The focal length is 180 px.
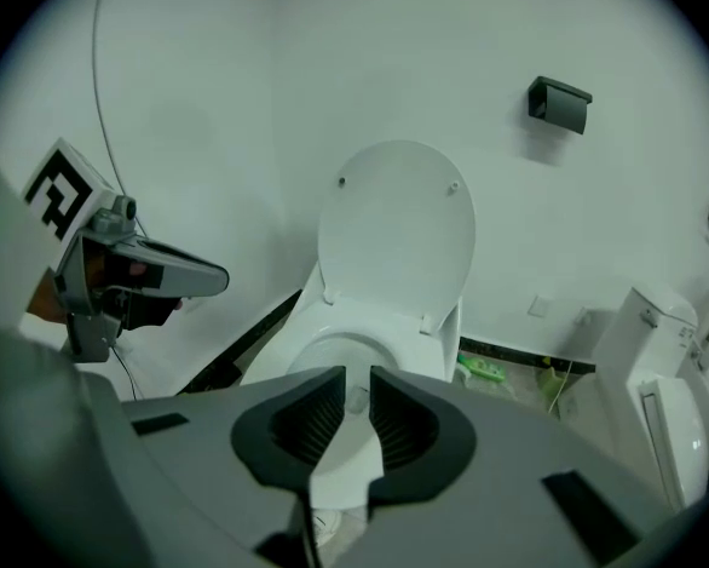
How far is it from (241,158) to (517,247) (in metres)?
1.127

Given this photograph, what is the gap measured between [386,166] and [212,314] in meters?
0.848

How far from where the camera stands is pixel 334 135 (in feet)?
1.955

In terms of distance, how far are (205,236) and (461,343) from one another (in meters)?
1.212

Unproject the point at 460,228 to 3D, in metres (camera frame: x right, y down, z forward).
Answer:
(0.204, -0.107, 0.312)

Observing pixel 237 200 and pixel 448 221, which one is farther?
pixel 237 200

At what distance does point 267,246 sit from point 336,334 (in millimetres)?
670

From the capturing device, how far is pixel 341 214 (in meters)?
0.422

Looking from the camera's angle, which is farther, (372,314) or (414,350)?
(372,314)

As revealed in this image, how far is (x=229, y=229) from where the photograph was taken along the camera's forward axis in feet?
2.199

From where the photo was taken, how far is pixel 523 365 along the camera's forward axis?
2.200 feet

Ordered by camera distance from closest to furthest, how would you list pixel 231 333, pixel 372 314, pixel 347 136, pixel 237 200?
pixel 372 314 → pixel 347 136 → pixel 237 200 → pixel 231 333

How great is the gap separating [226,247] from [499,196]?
1.044 meters

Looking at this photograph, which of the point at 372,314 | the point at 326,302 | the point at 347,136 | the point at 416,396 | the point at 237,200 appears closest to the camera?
the point at 416,396

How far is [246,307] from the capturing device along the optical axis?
2.754 ft

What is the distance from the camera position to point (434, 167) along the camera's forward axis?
30.0 cm

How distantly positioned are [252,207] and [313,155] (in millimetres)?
362

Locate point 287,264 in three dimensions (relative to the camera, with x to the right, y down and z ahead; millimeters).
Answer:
(-400, -114, 1050)

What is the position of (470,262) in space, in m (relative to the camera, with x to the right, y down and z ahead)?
(0.225, -0.042, 0.316)

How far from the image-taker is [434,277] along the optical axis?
1.207 ft

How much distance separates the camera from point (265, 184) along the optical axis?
0.761 metres

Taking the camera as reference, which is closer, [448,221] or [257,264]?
[448,221]

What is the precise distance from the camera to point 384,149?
1.085 ft
